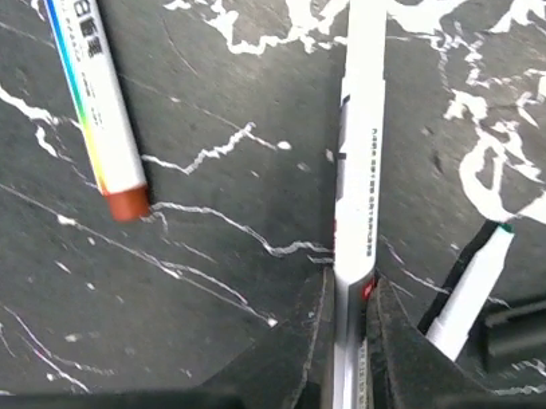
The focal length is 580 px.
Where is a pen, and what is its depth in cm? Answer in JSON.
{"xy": [112, 132], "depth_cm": 13.6}
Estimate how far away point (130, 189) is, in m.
0.139
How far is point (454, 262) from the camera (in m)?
0.154
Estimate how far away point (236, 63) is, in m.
0.140
